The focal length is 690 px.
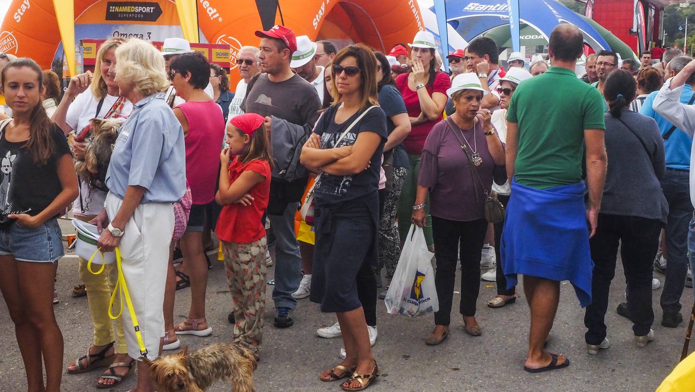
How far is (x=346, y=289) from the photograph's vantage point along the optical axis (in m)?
3.86

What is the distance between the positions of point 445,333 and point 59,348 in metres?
2.42

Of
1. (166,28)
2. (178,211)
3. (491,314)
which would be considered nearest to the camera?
(178,211)

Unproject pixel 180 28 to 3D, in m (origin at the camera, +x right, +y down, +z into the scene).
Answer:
(-3.25, -3.27, 13.43)

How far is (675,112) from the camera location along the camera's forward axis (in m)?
4.30

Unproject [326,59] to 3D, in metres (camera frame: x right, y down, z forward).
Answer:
(-0.21, -1.40, 7.09)

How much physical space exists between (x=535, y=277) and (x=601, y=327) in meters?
0.65

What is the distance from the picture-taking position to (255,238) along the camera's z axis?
436 cm

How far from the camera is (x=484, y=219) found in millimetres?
4617

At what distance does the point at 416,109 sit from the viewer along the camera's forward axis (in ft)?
18.9

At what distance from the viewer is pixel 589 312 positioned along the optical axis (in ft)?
14.5

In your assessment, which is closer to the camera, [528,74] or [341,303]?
[341,303]

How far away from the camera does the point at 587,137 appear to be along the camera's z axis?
3972 millimetres

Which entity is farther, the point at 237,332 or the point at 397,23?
the point at 397,23

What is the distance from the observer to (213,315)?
203 inches

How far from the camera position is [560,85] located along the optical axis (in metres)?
3.99

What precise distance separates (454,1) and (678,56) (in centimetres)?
2295

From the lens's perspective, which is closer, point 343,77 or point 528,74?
point 343,77

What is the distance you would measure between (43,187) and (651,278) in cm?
368

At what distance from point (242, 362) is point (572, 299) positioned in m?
3.07

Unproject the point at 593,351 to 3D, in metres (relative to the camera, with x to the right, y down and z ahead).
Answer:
(1.59, 1.01, 4.44)

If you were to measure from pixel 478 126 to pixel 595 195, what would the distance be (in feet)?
3.22

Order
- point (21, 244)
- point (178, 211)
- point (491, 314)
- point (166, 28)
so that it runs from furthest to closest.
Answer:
point (166, 28), point (491, 314), point (178, 211), point (21, 244)
